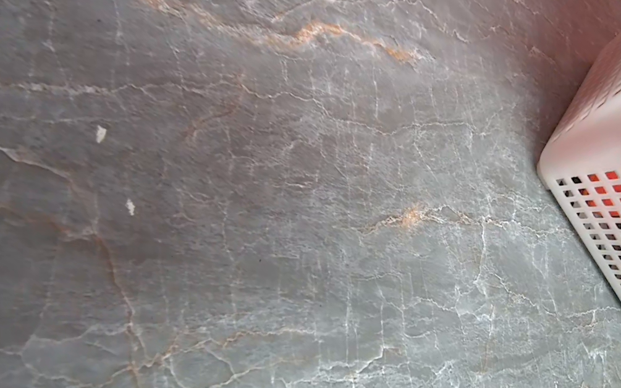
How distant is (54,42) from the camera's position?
0.188 metres

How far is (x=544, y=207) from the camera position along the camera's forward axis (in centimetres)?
29.9

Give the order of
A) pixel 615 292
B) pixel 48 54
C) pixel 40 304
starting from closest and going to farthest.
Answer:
pixel 40 304, pixel 48 54, pixel 615 292

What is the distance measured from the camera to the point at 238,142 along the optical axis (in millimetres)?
208

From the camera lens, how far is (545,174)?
0.292 meters

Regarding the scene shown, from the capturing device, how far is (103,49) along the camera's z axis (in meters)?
0.194

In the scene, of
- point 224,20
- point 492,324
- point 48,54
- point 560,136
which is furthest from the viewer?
point 560,136

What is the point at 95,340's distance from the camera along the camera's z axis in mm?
168

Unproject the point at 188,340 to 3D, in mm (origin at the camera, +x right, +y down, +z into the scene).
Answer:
(-48, 56, 180)

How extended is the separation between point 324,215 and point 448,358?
0.359 ft

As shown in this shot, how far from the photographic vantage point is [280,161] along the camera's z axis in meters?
0.215

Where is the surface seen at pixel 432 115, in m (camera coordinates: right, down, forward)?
(0.081, -0.048, 0.267)

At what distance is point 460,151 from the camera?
0.271 m

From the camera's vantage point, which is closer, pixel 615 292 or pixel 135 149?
pixel 135 149

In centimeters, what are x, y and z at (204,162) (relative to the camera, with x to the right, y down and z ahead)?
(-4.5, -1.3, 20.0)

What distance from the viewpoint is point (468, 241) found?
0.842 ft

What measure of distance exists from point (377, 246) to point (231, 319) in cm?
8.4

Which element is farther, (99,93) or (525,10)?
(525,10)

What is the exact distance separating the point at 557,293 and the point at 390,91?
0.626ft

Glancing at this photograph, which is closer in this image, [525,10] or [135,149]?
[135,149]

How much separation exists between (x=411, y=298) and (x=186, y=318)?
118mm

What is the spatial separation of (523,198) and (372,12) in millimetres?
164

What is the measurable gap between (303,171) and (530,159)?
0.195 metres
